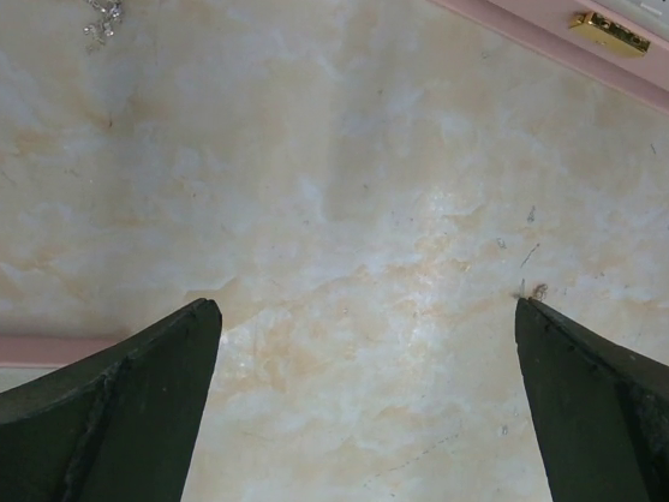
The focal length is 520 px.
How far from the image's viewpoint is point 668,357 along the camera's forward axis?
351 millimetres

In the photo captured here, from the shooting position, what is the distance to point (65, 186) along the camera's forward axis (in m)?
0.263

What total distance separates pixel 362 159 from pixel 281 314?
0.321 feet

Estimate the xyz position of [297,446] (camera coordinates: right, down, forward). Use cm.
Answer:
(-2.2, 11.7, 31.4)

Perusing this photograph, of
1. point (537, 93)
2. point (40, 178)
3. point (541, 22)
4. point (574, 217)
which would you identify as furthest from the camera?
point (574, 217)

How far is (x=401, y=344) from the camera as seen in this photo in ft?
1.030

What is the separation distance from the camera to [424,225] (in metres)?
0.299

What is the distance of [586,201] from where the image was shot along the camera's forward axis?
1.026ft

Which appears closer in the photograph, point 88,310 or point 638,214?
point 88,310

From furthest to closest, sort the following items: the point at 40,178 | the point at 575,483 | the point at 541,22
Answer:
the point at 40,178
the point at 541,22
the point at 575,483

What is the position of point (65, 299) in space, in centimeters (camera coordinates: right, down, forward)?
(-13.9, 2.5, 27.6)

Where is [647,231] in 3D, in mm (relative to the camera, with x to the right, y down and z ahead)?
(205, -13, 325)

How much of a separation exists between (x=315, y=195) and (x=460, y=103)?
9.6cm

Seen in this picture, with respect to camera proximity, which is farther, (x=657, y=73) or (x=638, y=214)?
(x=638, y=214)

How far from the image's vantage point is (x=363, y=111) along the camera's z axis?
0.914 feet

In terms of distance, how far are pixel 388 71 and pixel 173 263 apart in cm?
15.4

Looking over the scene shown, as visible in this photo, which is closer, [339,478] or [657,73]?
[657,73]

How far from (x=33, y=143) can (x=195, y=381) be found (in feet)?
0.617

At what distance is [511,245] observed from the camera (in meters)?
0.311

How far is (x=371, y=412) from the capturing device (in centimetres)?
32.1

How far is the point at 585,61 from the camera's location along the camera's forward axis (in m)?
0.290

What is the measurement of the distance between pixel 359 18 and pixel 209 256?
14.8 centimetres

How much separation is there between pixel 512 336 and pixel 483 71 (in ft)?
0.537
